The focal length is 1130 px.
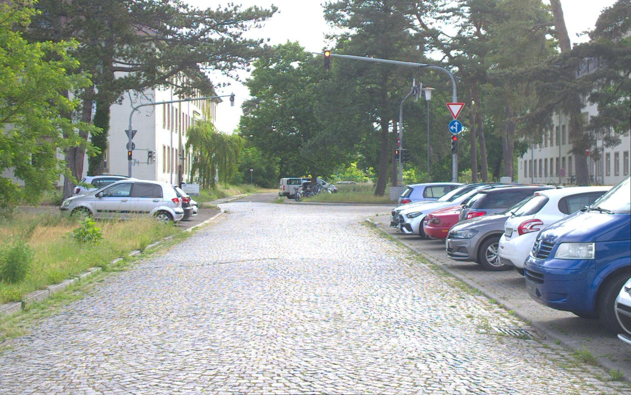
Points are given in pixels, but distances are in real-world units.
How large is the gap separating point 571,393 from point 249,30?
4753 centimetres

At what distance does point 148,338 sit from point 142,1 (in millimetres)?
44310

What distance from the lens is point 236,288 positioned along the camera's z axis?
51.3 feet

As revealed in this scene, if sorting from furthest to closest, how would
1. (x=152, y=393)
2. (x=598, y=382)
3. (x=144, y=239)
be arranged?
(x=144, y=239) → (x=598, y=382) → (x=152, y=393)

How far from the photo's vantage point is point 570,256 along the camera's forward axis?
1186cm

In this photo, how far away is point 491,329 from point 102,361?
182 inches

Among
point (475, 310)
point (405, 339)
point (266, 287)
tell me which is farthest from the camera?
point (266, 287)

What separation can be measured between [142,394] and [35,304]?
626 centimetres

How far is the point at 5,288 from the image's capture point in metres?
13.3

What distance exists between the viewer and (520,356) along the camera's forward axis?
1057cm

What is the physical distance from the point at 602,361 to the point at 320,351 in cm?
253

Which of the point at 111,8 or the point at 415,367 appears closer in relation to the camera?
the point at 415,367

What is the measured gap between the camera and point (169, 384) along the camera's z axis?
27.5 ft

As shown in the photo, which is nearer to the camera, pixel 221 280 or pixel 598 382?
pixel 598 382

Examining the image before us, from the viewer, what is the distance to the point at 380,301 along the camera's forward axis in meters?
14.2

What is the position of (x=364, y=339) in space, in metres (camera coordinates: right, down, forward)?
(0.50, 1.43, 11.08)

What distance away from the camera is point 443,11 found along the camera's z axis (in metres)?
74.3

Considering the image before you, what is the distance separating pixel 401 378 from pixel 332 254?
45.7ft

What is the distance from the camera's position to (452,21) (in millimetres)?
79705

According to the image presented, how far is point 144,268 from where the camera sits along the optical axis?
783 inches

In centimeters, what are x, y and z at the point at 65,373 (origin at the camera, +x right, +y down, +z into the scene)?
(-201, 145, 911)

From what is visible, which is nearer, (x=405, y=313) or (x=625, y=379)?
(x=625, y=379)

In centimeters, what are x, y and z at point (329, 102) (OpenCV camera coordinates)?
(114, -625, 7841)
